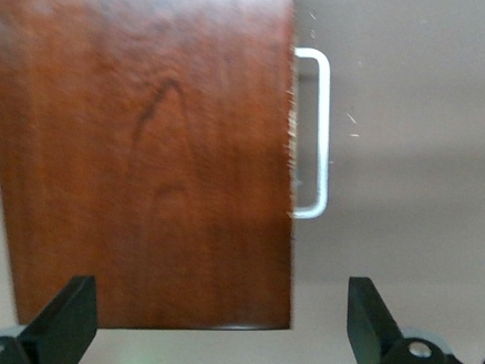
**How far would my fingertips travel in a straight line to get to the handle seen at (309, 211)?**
The Euclidean distance from the gripper fingertips to the handle seen at (309, 211) is 43.8 centimetres.

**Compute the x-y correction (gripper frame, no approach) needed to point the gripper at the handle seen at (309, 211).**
The in-plane displacement from the gripper axis to the handle seen at (309, 211) amounts to 9.1 centimetres right and 9.3 centimetres down.

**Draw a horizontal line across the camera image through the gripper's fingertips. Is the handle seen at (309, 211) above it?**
Yes.

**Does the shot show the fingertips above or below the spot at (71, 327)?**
In the shot, the fingertips are above the spot at (71, 327).

